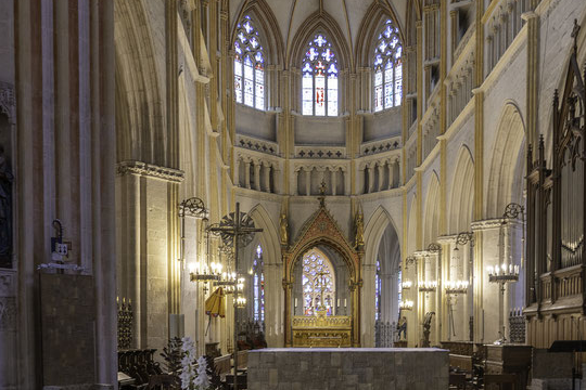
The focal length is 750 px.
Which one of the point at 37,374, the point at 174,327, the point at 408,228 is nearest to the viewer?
the point at 37,374

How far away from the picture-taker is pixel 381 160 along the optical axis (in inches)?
1455

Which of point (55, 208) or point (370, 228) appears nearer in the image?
point (55, 208)

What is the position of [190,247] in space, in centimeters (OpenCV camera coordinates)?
(-253, 130, 1849)

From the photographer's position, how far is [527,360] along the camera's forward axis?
13.1 metres

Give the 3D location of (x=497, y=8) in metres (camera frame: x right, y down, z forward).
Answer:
(5.49, -5.01, 20.60)

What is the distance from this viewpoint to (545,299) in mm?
14173

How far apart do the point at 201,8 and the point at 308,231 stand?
45.6 ft

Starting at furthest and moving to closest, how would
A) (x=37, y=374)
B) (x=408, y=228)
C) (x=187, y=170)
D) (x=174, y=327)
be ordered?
(x=408, y=228) > (x=187, y=170) > (x=174, y=327) > (x=37, y=374)

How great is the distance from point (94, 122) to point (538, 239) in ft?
29.0

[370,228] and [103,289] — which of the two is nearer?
[103,289]

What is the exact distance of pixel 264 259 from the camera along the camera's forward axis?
36.8m

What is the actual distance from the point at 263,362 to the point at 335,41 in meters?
34.2

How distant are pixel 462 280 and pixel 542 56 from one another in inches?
375

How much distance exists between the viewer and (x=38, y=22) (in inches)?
353

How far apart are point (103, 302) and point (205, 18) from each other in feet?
57.1

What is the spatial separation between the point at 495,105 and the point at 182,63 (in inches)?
329

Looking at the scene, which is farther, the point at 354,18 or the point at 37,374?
the point at 354,18

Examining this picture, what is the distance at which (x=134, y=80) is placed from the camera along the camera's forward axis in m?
15.9

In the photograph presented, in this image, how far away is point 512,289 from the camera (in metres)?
20.3

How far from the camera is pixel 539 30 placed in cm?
1683

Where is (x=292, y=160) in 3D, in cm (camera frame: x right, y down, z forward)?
(-3, -167, 3721)

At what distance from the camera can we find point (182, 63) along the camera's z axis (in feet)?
62.3
